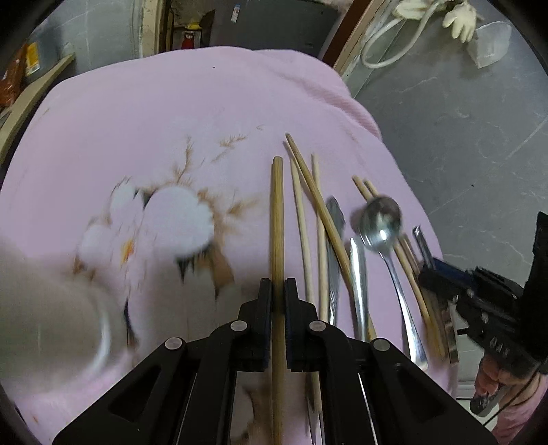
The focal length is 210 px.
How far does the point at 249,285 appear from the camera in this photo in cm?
12.5

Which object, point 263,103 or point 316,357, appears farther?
point 263,103

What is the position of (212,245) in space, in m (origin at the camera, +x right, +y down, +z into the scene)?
(-0.038, 0.009, 0.125)

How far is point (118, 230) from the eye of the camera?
0.11 meters

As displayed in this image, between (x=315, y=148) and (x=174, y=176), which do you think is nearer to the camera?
(x=174, y=176)

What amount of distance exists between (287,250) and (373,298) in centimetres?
7.6

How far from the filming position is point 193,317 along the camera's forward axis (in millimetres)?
104

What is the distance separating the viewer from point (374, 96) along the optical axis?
68.0 centimetres

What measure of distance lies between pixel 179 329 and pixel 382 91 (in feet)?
3.13

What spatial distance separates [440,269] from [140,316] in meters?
0.23

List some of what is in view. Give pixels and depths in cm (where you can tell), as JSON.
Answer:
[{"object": "blurred white vessel", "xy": [51, 308]}, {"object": "thick wooden chopstick", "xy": [276, 219], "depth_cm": 14.5}, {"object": "pink cloth", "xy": [171, 113], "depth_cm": 15.3}, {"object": "fork handle", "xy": [334, 219], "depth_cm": 15.8}, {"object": "spoon", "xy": [382, 217], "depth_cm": 14.7}]

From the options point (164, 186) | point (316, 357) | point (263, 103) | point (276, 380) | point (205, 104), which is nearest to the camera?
point (316, 357)

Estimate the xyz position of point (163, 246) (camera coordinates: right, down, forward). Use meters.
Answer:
(-0.067, 0.009, 0.113)

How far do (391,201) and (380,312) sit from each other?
0.09m

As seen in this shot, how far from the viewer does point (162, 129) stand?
14.4cm

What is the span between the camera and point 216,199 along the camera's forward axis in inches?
5.44

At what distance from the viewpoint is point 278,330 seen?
113 mm

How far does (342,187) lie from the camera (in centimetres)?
17.5
